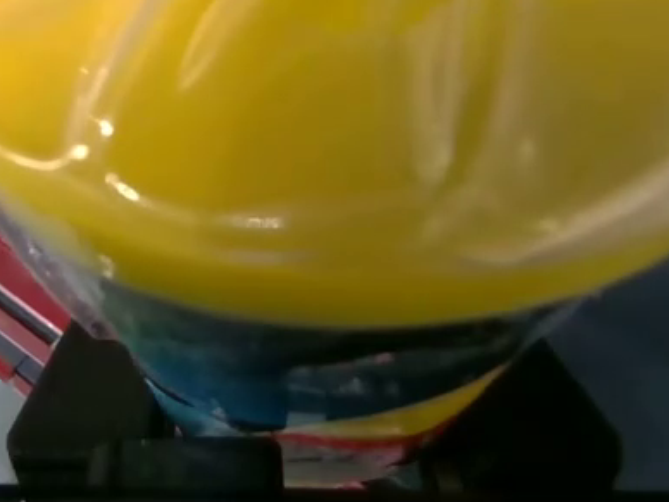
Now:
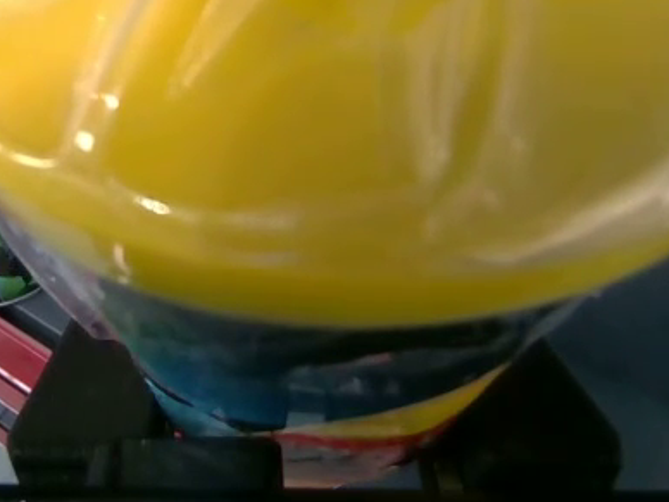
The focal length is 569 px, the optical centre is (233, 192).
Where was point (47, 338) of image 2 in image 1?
hidden
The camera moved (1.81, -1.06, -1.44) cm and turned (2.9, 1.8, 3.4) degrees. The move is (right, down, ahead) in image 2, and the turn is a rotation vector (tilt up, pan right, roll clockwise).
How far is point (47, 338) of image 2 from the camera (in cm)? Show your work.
Same point in image 1: hidden, so can't triangulate
Depth ≈ 32.0 cm
